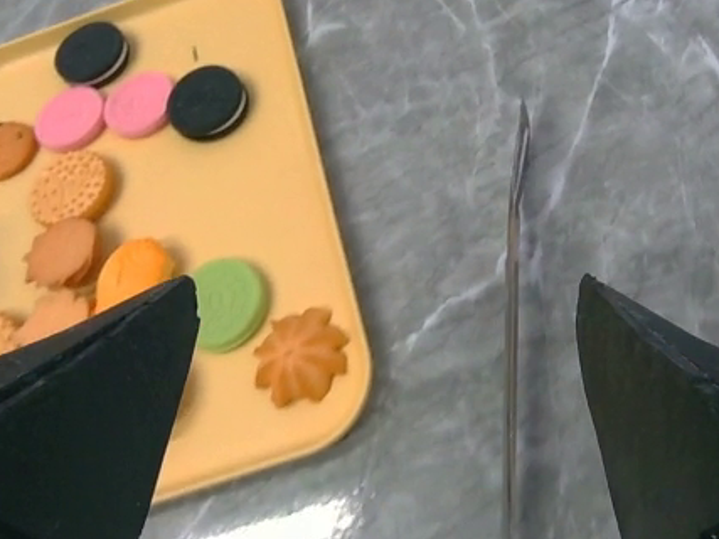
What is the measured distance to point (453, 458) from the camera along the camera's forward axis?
275 millimetres

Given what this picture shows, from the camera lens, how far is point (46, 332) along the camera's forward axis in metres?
0.33

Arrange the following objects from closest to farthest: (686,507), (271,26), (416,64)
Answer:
(686,507)
(416,64)
(271,26)

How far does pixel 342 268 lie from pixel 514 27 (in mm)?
168

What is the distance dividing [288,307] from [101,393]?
0.21m

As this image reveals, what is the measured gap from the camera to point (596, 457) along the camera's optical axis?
261mm

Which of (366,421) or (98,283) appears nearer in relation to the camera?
(366,421)

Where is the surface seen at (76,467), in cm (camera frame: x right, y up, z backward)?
(-4.2, -2.9, -10.4)

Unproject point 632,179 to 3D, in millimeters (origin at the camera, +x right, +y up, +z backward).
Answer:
(129, 42, -302)

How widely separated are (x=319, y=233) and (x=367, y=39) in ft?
0.42

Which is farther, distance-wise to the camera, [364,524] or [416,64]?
[416,64]

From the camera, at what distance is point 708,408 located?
0.08 metres

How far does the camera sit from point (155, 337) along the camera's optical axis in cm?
13.2

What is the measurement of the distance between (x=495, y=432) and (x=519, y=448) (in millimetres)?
11

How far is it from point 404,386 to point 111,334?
0.19m

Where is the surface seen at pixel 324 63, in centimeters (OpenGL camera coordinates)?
(-2.0, 11.9, -37.7)

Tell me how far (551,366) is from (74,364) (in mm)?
217

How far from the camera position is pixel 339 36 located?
382 millimetres

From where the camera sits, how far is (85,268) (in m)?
0.34

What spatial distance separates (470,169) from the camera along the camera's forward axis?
32.6 cm

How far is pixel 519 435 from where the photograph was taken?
0.892ft

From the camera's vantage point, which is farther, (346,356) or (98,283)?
(98,283)

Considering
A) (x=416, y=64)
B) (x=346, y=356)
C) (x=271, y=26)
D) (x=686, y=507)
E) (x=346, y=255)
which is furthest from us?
(x=271, y=26)
